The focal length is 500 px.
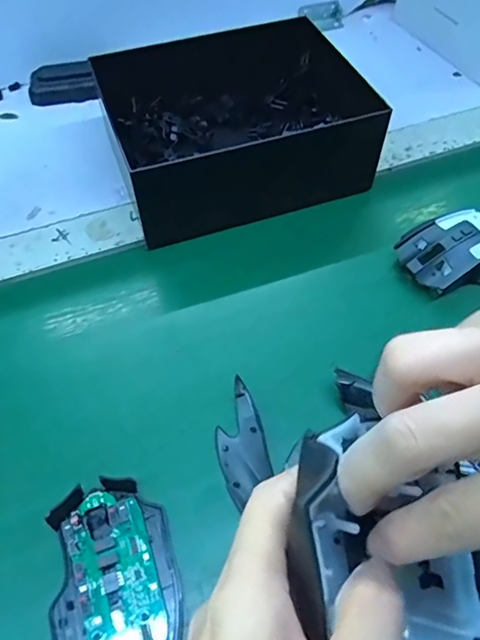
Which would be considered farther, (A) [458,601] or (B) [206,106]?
(B) [206,106]

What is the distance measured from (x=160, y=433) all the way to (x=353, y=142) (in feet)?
0.977

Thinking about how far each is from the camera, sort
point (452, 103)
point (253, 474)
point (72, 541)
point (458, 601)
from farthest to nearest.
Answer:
point (452, 103), point (253, 474), point (72, 541), point (458, 601)

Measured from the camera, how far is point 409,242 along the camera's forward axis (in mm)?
429

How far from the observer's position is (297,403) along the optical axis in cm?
36.2

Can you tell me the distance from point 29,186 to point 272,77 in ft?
0.925

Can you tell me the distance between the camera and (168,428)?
1.167ft

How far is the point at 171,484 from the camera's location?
33.3cm

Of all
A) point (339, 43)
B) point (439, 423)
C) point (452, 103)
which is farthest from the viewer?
point (339, 43)

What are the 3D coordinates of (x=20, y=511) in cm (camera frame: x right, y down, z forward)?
(-14.4, 12.6, 32.6)

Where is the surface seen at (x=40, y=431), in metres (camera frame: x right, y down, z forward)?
(-0.143, 0.080, 0.357)

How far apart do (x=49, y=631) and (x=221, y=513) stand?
4.62 inches

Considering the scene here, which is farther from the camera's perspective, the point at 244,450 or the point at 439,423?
the point at 244,450

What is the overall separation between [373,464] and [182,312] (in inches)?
11.07

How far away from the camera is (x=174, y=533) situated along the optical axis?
31.4cm

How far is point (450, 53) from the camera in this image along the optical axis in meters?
0.610

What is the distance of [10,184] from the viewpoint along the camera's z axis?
50.3 cm

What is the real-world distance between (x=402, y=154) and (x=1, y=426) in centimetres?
45.3

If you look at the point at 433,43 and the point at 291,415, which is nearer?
the point at 291,415

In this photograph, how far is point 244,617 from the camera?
14.0 centimetres

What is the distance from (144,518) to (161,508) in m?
0.012

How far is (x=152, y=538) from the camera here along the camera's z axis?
31.1 cm

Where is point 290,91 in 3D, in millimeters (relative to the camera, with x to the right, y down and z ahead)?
(55, -248, 537)
